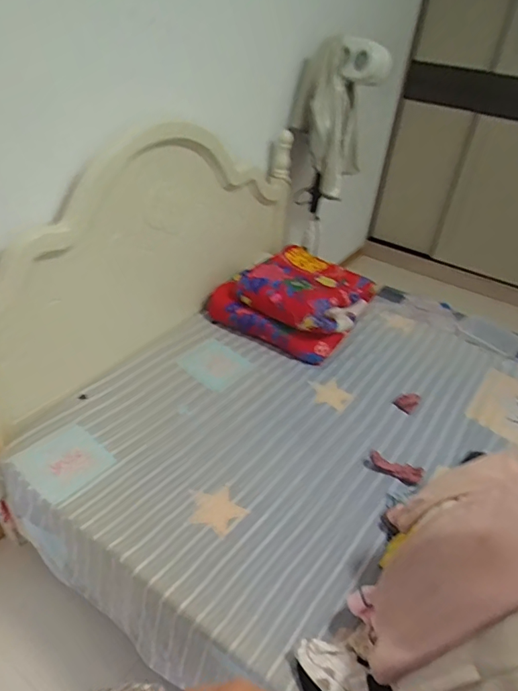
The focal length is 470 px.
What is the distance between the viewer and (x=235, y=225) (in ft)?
6.387

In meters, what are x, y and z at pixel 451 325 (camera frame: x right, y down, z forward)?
(1.119, -0.119, 2.734)

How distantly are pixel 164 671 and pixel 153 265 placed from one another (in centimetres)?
117.9

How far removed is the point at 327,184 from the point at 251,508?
4.606 ft

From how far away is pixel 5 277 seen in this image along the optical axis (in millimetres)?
1199

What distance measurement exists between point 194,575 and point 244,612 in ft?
0.477

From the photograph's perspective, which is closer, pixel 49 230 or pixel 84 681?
pixel 49 230

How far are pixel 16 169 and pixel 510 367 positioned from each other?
1805 mm

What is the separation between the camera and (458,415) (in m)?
1.611

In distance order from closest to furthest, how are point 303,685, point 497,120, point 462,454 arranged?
point 303,685 < point 462,454 < point 497,120

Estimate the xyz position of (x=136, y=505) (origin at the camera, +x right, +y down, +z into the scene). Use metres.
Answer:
(-0.314, 0.410, 1.203)

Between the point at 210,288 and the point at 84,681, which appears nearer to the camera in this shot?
the point at 84,681

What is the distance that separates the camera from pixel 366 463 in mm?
1395

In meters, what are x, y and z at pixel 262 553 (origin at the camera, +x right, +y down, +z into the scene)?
(0.009, 0.525, 1.184)

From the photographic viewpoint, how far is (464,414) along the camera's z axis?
63.38 inches

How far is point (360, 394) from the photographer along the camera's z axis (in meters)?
1.677

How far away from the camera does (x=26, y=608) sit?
146.6cm

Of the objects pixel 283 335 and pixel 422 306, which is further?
pixel 422 306

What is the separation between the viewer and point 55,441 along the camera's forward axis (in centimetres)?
132.3

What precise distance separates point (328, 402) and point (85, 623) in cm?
106.4

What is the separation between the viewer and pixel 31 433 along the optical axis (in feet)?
4.616

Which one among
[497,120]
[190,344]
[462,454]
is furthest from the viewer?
[497,120]

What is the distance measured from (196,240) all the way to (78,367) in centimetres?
64.8
